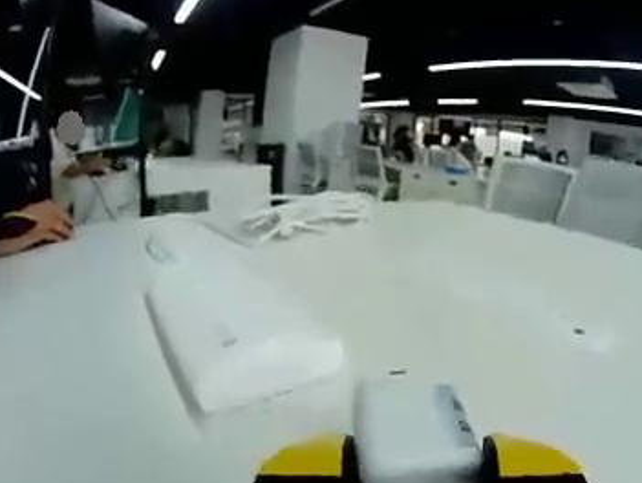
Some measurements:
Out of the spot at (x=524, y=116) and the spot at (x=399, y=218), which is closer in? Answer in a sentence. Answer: The spot at (x=399, y=218) is nearer.
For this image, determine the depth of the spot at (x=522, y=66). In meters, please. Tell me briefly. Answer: 4.0 m, roughly.
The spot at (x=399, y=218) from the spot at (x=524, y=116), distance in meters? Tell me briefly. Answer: Best guess: 4.6 m.
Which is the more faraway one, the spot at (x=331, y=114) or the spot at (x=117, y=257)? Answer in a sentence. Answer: My answer is the spot at (x=331, y=114).
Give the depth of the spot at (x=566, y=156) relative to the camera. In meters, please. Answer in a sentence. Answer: The depth is 4.1 m.
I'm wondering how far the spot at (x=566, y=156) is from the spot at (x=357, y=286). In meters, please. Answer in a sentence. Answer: I'd say 4.9 m.
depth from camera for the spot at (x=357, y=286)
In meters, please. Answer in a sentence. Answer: The depth is 0.4 m.
